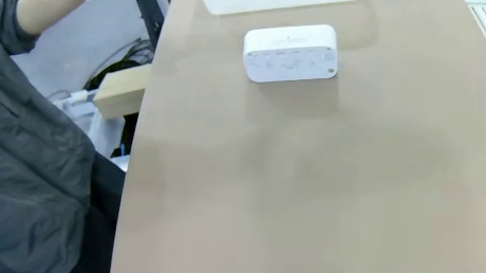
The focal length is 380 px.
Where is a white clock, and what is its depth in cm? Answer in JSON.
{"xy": [291, 52], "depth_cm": 52.0}
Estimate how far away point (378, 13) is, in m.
0.637
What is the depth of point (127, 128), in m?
1.650
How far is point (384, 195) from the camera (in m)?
0.470
